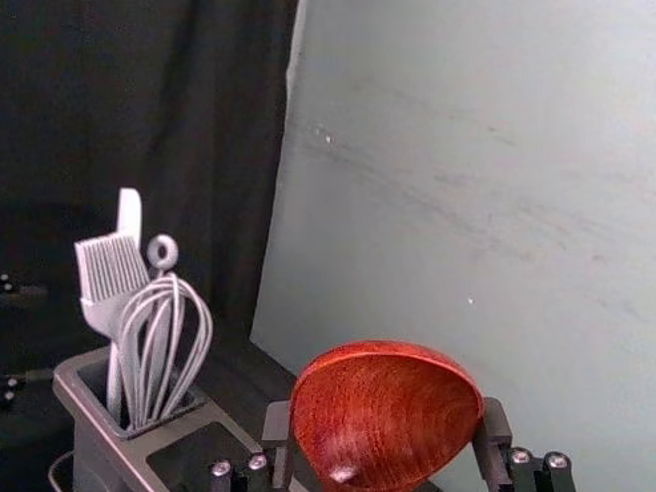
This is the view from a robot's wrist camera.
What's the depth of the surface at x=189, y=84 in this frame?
Around 838 mm
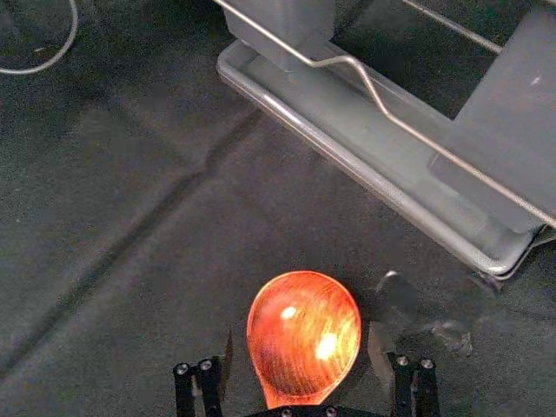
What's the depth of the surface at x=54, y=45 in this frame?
Around 295 mm
